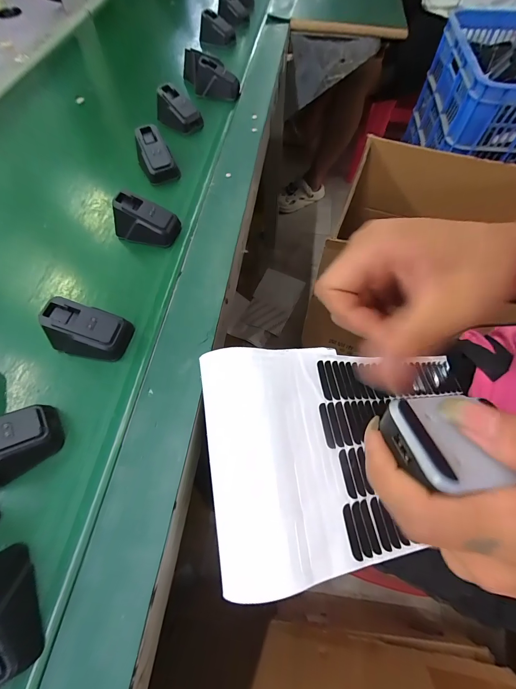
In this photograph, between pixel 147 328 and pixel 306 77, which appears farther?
pixel 306 77

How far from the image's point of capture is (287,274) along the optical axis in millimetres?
1231

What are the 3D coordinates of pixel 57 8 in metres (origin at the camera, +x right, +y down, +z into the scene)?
(-0.480, -0.806, 0.711)

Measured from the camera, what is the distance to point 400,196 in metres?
0.76

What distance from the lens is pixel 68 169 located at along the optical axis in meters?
0.93

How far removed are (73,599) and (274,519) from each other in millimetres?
135

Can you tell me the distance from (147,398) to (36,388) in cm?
10.4

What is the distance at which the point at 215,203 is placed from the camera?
365 millimetres

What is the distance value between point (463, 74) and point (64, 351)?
0.93m

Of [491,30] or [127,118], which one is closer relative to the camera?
[491,30]

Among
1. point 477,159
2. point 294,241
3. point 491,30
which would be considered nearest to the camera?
point 477,159

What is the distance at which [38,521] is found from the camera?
0.708ft

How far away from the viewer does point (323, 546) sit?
212mm

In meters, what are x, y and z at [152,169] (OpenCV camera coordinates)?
(-0.133, -0.222, 0.376)

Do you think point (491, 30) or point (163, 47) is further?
point (163, 47)

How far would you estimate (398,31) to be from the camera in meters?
0.62

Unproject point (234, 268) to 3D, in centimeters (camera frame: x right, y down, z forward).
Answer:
(-2.8, -9.3, 36.2)

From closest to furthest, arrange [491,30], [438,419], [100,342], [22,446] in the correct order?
[438,419] → [22,446] → [100,342] → [491,30]

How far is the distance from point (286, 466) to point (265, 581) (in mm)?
70

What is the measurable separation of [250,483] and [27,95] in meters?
1.11

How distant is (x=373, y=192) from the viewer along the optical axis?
77.4 centimetres

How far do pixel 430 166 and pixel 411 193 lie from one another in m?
0.07

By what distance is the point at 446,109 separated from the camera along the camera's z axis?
678mm
